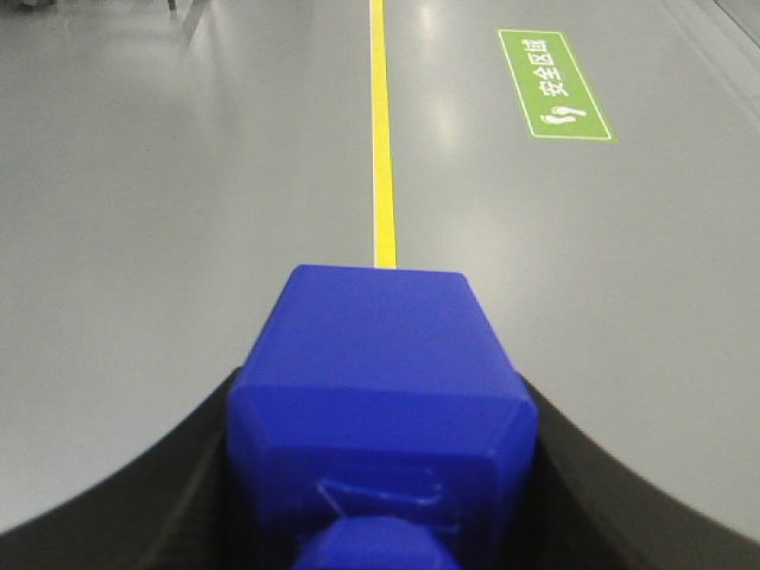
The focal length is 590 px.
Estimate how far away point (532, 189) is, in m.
1.741
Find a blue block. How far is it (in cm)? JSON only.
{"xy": [381, 403], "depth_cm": 9.7}
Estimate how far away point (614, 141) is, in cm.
194.6
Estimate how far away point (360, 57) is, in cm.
221.7
